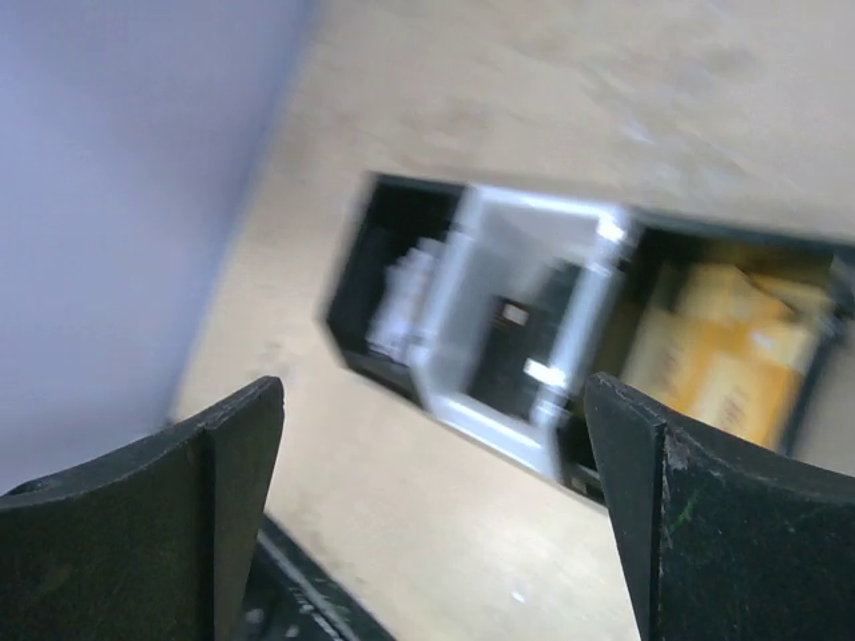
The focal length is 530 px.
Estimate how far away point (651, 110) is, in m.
0.402
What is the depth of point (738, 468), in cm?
8.0
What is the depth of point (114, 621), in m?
0.074
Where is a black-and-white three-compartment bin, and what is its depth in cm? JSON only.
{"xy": [509, 294], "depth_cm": 43.4}
